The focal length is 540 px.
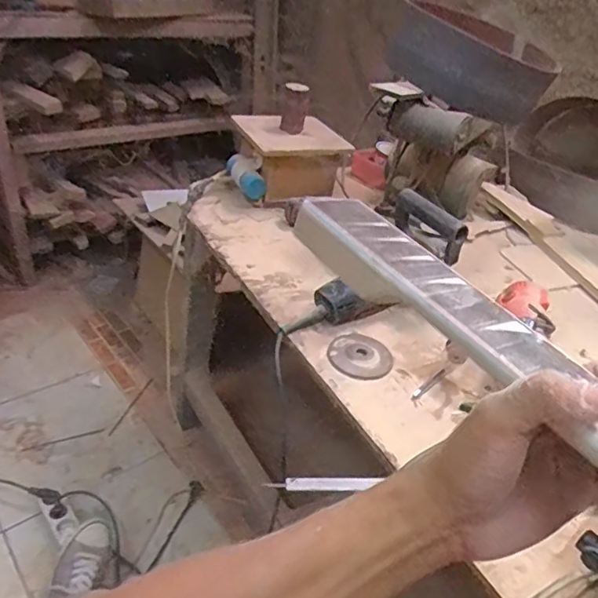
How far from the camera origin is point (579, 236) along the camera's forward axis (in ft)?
3.642

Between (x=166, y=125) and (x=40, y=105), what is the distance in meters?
0.488

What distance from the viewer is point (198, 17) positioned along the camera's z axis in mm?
1732

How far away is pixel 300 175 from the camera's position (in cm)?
105.9

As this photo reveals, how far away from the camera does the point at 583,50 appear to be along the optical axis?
1240mm

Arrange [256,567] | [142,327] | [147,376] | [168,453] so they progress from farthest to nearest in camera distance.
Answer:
[142,327]
[147,376]
[168,453]
[256,567]

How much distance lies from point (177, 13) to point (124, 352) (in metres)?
1.081

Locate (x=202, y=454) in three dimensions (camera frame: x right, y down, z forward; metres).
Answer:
(-0.248, 0.399, 1.373)

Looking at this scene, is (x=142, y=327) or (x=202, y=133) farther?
(x=202, y=133)

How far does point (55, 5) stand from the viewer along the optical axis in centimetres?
136.9

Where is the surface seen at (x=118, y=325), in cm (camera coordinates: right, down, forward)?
(-60.5, 8.8, 179.9)

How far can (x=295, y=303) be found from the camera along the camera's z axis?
0.811 m

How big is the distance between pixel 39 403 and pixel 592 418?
1.518 m

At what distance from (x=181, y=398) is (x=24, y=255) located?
981 millimetres

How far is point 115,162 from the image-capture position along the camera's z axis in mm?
1975

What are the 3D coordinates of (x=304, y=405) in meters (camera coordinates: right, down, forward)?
(0.016, 0.285, 1.438)

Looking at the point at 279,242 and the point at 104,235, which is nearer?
the point at 279,242

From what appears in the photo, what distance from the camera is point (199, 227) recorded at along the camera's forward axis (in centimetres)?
97.9

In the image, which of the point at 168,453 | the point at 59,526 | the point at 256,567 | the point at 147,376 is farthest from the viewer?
the point at 147,376

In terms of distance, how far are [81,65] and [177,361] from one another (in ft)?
3.090

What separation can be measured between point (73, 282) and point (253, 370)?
0.845 m

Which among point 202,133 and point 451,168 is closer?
point 451,168

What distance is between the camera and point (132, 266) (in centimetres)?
201.7
